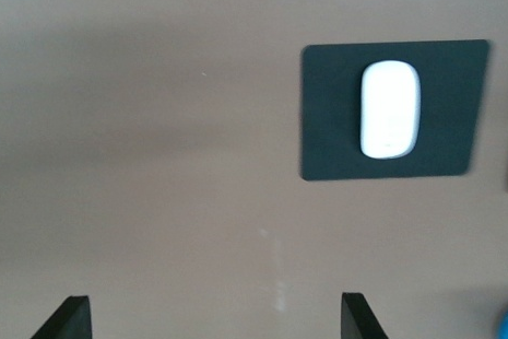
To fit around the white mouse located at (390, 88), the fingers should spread 0.065 metres.
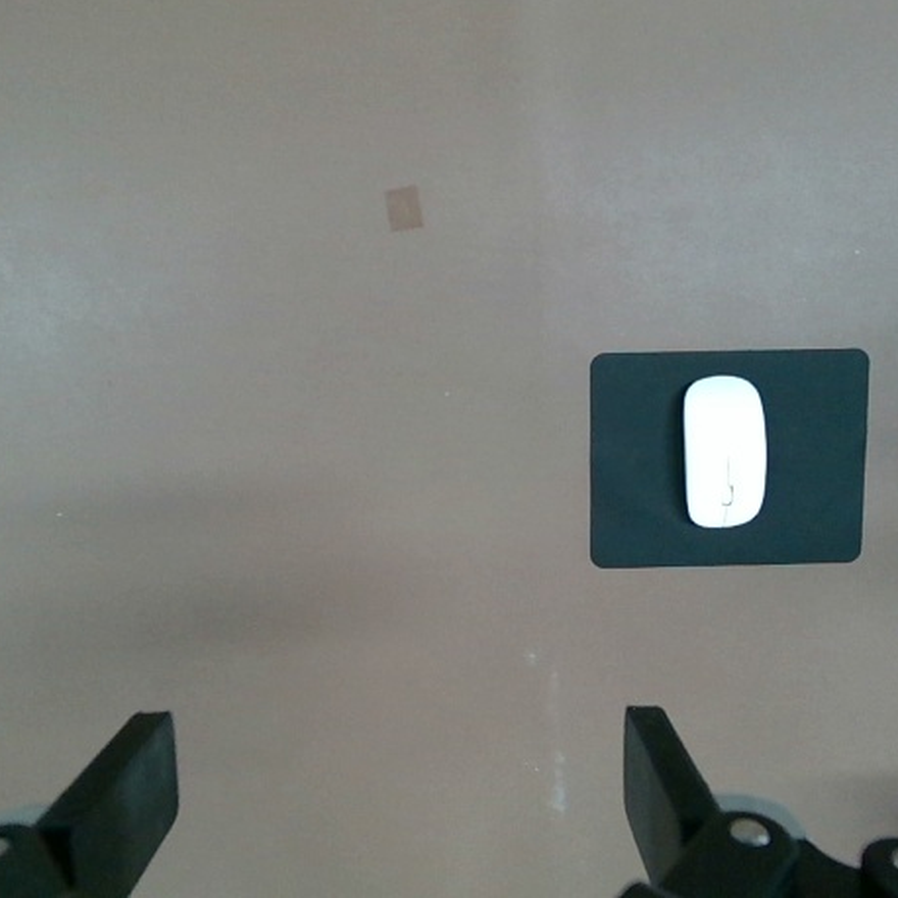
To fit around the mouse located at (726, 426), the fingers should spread 0.058 metres.
